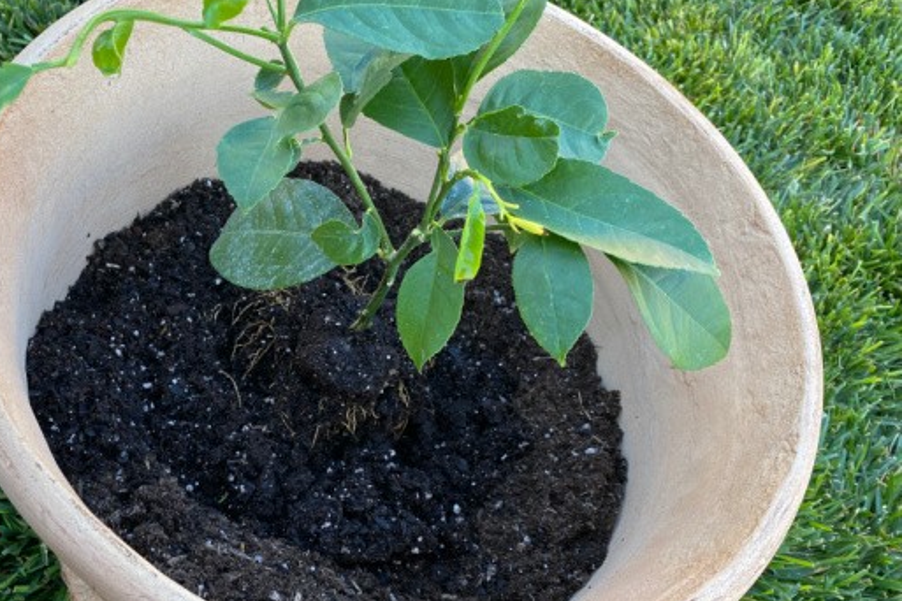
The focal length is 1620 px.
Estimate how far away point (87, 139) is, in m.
0.79
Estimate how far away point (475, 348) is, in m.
0.86
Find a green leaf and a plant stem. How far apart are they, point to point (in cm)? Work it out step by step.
Green leaf: at (611, 217), depth ≈ 68.7 cm
Plant stem: at (443, 160), depth ≈ 70.5 cm
Offset across the image ≈ 7.4 cm
Depth offset = 70.5 - 68.7 = 1.8 cm
Total distance = √(offset across the image² + depth offset²) = √(7.4² + 1.8²) = 7.6 cm
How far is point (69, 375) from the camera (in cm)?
80.1
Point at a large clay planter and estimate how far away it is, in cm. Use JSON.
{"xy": [667, 420], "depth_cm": 78.9}
